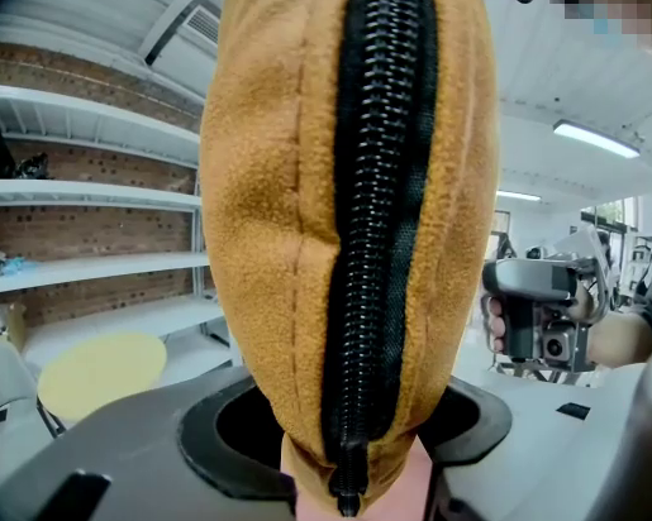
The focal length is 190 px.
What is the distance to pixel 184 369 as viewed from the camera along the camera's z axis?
3.957 ft

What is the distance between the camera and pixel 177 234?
158.9cm

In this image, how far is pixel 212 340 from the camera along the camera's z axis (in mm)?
1669

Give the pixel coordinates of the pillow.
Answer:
[351, 195]

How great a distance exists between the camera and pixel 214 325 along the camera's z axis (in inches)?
76.09

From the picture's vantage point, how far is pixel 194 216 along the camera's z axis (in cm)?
166.8

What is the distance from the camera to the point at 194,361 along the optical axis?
1.332m
